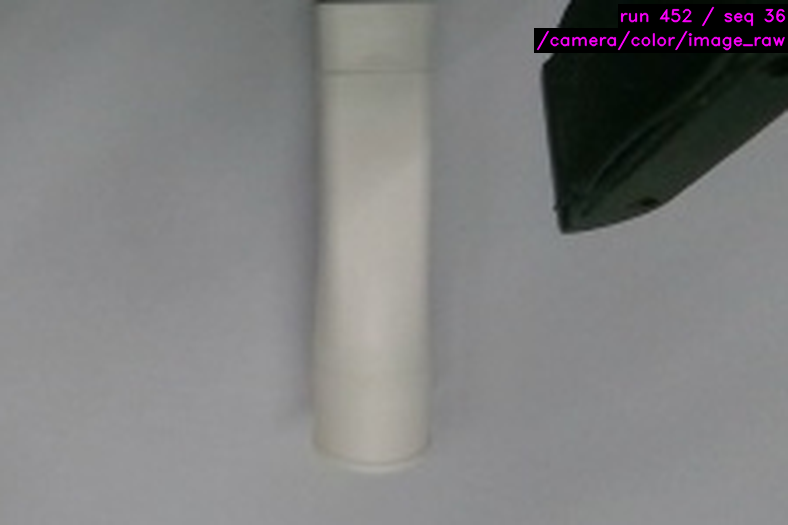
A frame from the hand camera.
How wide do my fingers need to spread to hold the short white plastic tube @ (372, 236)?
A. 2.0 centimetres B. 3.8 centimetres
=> A
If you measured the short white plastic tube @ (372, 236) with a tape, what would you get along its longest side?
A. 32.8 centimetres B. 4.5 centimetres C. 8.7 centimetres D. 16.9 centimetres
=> C
